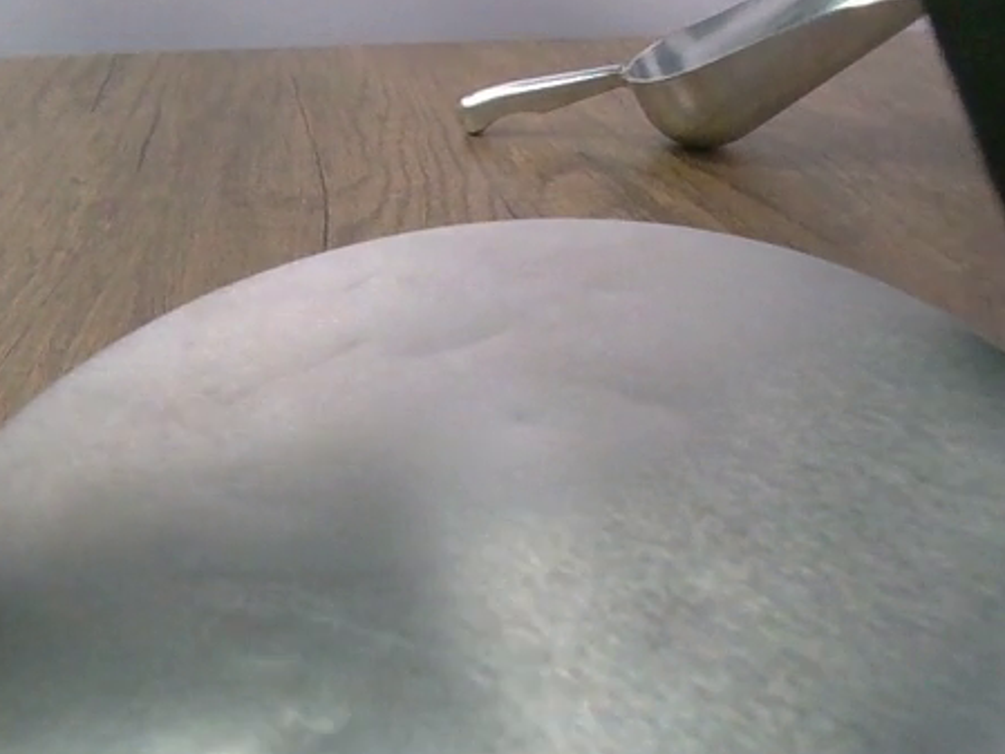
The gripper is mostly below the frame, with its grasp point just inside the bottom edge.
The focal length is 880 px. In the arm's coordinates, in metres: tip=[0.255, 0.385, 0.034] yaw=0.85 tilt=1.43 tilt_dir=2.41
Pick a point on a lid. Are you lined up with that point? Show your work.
Lid: pixel (536, 609)
Where the gripper would land if lowered vertically: (522, 744)
Gap right in the image ≈ -0.001 m
Gap up in the image ≈ -0.023 m (measured in the arm's xy plane; from this camera angle, the point appears above the landing spot)
Image right, in the arm's axes = (cos(yaw), sin(yaw)) = (cos(0.85), sin(0.85)) = (0.660, 0.751)
Image up, in the arm's axes = (-sin(yaw), cos(yaw)) = (-0.751, 0.660)
Move = gap right × image right + gap up × image up = -0.001 × (0.660, 0.751) + (-0.023) × (-0.751, 0.660) = (0.017, -0.016) m
New position = tip + move = (0.255, 0.385) + (0.017, -0.016) = (0.272, 0.369) m
Distance to move = √(0.017² + (-0.016)²) = 0.023 m
Lined up (within 0.02 m)? 0.023 ≥ 0.02, so no
